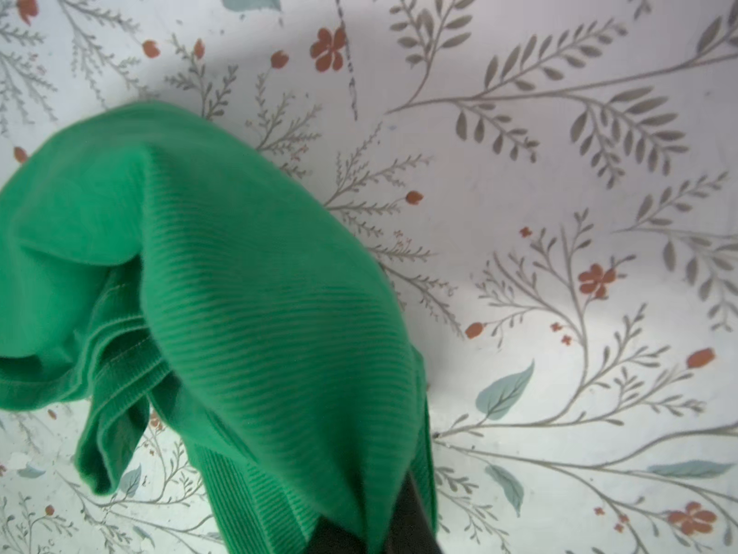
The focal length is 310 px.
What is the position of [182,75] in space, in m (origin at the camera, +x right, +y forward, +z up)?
(-0.090, 0.149, 0.091)

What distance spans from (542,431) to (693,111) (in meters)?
0.129

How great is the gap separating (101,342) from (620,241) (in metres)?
0.223

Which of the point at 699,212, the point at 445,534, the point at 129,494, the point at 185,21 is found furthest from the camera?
the point at 129,494

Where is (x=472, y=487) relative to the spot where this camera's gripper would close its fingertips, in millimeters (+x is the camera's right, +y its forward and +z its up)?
(51, 59, -49)

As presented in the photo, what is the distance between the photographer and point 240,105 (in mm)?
145

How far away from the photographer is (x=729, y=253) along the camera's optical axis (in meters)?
0.110

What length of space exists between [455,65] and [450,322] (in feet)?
0.328

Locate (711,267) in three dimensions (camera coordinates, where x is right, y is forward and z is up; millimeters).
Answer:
(127, 113, 3)

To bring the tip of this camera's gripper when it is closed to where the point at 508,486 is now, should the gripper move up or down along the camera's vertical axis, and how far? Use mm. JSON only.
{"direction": "down", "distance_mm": 46}

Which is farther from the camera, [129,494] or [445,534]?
[129,494]

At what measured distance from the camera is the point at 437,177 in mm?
130

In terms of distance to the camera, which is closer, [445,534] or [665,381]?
[665,381]

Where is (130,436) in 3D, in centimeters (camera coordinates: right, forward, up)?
(-12.1, 16.1, -7.6)

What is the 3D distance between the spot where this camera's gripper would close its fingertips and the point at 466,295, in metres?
0.072

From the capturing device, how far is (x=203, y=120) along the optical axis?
14.5 centimetres

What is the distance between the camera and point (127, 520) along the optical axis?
0.225 m

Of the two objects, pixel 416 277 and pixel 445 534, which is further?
pixel 445 534

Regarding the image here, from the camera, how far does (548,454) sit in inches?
5.57

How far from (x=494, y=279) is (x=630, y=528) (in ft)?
0.403

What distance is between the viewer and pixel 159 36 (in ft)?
0.483

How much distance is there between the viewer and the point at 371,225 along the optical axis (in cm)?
14.1

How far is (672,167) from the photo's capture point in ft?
0.359

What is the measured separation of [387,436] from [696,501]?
155 mm

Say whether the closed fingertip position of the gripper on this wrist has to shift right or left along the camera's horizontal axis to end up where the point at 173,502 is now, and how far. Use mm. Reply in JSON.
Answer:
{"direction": "left", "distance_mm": 129}

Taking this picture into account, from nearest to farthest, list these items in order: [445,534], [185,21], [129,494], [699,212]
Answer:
[699,212] → [185,21] → [445,534] → [129,494]
